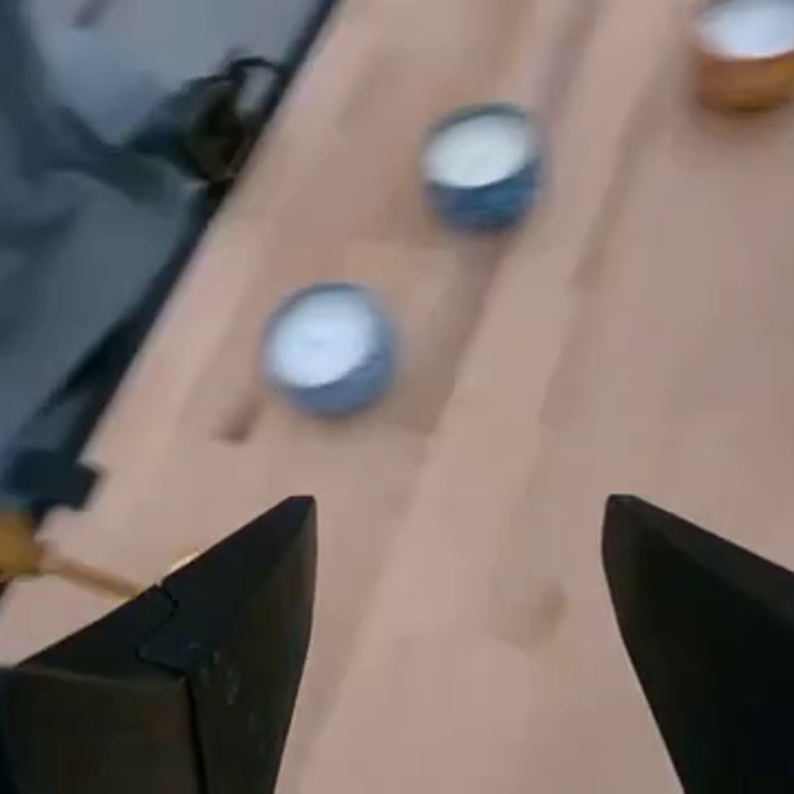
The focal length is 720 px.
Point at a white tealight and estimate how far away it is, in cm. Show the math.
Pixel: (479, 151)
Edges: (424, 164), (531, 137)
Apparent size = √((531 − 424)² + (164 − 137)²) = 110 px
Physical size ≈ 5.6 cm
Distance = focal length × physical size / apparent size = 720 × 5.6 / 110 = 36.7 cm
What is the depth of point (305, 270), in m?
0.409
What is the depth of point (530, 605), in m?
0.295
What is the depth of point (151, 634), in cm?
6.4
